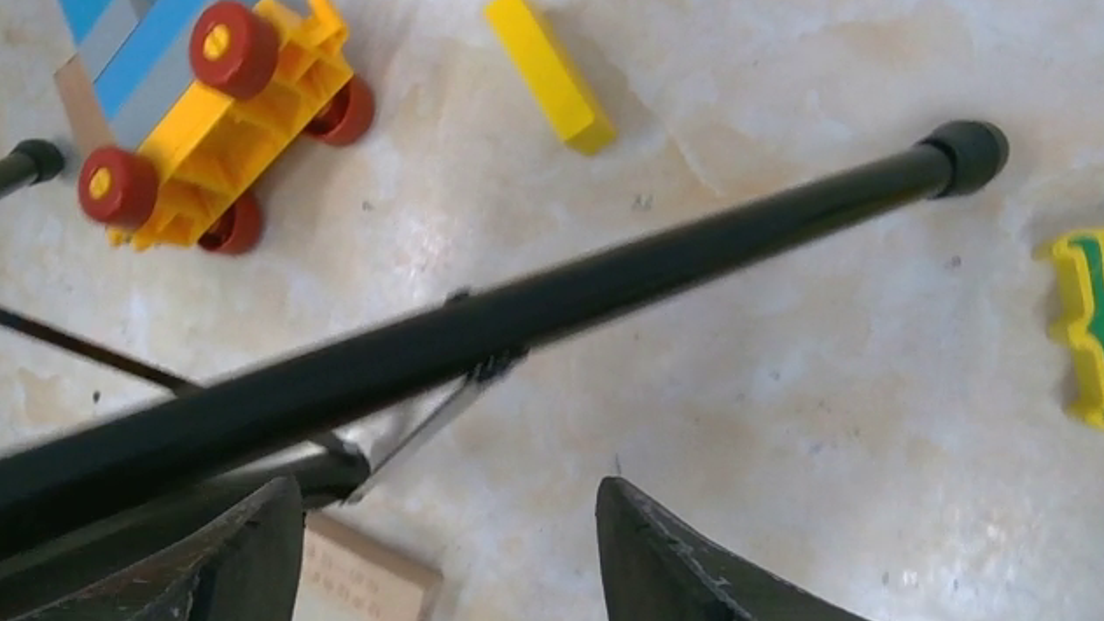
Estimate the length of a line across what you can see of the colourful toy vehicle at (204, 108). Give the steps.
Physical size: about 9.9 cm
Endpoints: (102, 110), (373, 105)
Size in pixels = sqrt((373 - 102)^2 + (110 - 105)^2) = 271 px
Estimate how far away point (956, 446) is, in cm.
20.7
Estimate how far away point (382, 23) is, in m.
0.268
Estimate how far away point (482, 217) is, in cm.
25.9
